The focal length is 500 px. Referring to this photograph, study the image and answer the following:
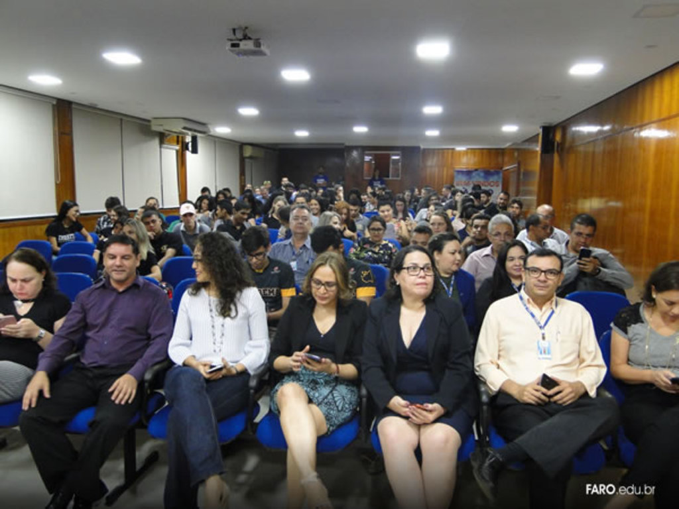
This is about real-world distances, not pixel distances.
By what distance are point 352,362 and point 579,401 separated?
114cm

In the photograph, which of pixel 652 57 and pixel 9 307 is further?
pixel 652 57

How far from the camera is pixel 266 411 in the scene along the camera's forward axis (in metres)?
3.71

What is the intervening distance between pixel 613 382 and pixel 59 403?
115 inches

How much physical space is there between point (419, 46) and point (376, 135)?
995cm

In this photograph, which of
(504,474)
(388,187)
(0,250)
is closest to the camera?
(504,474)

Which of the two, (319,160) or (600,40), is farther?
(319,160)

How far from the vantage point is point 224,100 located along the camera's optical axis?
9016 mm

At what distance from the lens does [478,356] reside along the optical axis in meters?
2.65

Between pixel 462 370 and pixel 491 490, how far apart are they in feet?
1.84

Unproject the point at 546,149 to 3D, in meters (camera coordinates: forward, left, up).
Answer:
(12.16, -5.01, 2.55)

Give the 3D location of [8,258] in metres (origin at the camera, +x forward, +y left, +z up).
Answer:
(2.96, 1.95, -0.02)

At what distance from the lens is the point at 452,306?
8.86 ft

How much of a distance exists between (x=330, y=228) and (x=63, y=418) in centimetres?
211

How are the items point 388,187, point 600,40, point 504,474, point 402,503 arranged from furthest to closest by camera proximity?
point 388,187 > point 600,40 > point 504,474 > point 402,503

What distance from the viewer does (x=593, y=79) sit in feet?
22.7

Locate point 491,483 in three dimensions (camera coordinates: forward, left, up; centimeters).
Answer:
(220, -67, -101)

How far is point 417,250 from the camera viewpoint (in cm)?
274

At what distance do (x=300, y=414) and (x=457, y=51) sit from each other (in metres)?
4.62

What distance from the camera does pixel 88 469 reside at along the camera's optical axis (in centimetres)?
240

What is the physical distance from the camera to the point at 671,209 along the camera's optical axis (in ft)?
19.2

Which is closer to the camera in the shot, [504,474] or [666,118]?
[504,474]

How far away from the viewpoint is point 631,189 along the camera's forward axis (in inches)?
278
